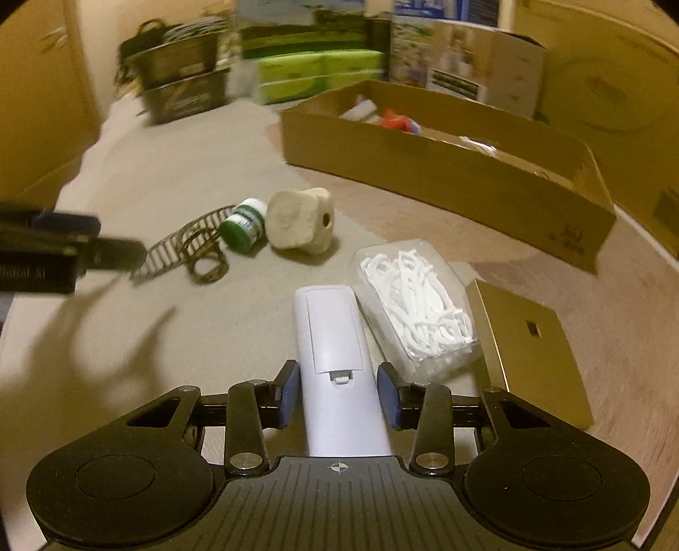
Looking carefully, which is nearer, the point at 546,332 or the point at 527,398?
the point at 527,398

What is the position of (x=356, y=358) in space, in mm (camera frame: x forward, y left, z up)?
(139, -7, -29)

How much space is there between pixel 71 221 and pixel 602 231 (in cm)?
40.6

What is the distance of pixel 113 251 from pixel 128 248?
0.011 meters

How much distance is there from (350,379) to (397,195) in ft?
0.681

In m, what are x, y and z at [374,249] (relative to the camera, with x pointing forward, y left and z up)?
(0.200, -0.022, 0.028)

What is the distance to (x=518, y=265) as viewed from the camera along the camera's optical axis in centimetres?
22.9

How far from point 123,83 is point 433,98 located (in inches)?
58.16

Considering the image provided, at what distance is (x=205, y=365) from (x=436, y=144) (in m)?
0.235

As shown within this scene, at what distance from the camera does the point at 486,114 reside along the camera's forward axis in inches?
13.84

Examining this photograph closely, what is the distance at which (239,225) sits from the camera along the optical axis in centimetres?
21.8

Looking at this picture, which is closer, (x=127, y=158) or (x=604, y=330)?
(x=604, y=330)

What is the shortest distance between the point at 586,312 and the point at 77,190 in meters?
0.641

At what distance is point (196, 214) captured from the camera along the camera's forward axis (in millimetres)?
273

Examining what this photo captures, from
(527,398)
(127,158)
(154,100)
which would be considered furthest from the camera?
(154,100)

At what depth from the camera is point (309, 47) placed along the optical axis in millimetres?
505

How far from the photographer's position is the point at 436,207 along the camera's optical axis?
27.5 centimetres

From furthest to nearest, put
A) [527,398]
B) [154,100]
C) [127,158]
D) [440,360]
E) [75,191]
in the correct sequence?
[154,100], [127,158], [75,191], [440,360], [527,398]

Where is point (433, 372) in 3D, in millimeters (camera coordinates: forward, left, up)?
(152, -47, -40)

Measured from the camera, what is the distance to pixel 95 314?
0.632ft

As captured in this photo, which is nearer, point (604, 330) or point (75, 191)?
point (604, 330)

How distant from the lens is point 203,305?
20.1 cm

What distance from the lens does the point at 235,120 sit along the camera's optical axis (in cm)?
45.8
